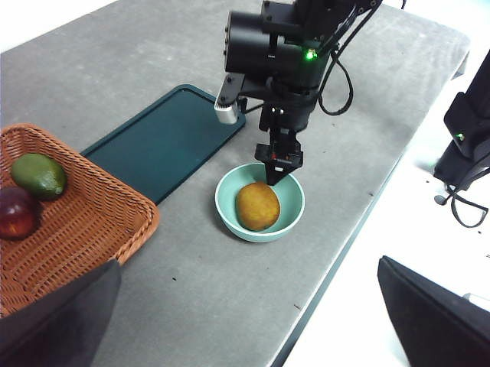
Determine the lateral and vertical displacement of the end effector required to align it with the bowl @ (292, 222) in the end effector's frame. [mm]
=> Right: 53 mm, down: 136 mm
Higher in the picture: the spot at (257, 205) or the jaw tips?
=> The spot at (257, 205)
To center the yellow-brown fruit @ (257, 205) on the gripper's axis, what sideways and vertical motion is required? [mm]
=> Right: 8 mm, down: 121 mm
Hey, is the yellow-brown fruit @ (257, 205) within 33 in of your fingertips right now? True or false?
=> True
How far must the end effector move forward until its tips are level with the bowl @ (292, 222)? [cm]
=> Approx. 30.3 cm
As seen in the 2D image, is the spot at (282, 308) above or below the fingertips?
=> Below
